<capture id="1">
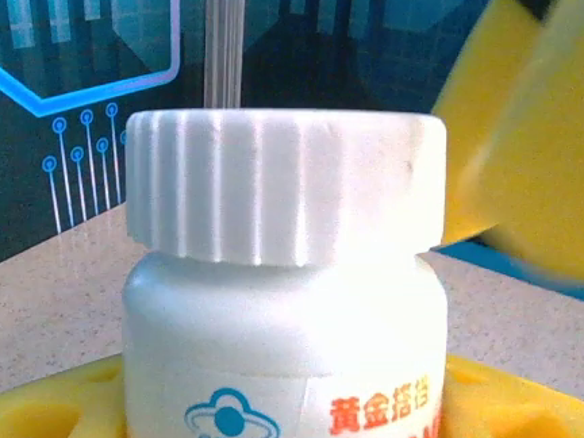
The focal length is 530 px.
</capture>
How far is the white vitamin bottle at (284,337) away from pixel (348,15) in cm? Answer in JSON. {"value_cm": 63.9}
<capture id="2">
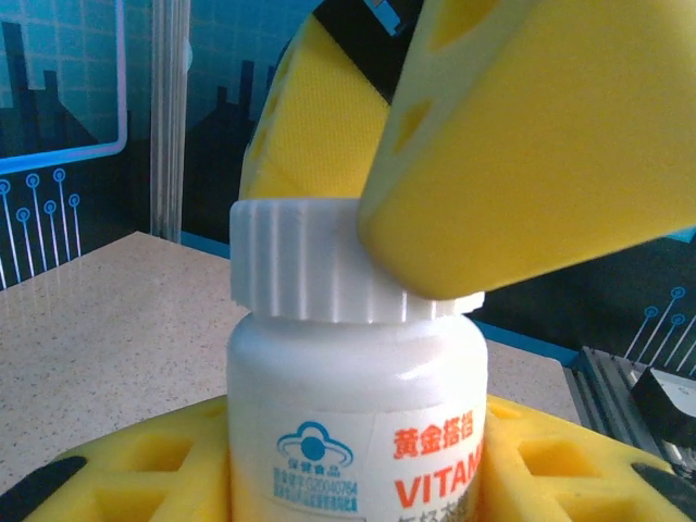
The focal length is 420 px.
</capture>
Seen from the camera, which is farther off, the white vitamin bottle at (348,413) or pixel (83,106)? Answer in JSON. {"value": "pixel (83,106)"}
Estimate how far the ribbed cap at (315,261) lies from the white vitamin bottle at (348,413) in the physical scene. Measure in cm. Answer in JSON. {"value_cm": 2.0}
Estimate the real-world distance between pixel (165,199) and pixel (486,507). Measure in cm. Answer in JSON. {"value_cm": 75.4}
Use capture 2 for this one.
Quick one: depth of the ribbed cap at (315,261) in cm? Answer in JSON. {"value_cm": 5.4}
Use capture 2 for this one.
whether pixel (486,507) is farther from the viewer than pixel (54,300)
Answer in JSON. {"value": false}
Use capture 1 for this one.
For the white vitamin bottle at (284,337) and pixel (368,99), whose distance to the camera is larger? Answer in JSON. {"value": "pixel (368,99)"}
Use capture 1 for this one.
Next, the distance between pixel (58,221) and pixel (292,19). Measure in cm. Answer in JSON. {"value_cm": 38.1}
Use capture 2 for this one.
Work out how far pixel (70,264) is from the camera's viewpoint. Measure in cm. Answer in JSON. {"value_cm": 58.7}
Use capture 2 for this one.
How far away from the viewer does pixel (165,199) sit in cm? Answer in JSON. {"value_cm": 72.8}
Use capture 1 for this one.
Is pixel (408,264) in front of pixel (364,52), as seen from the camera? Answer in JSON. {"value": true}
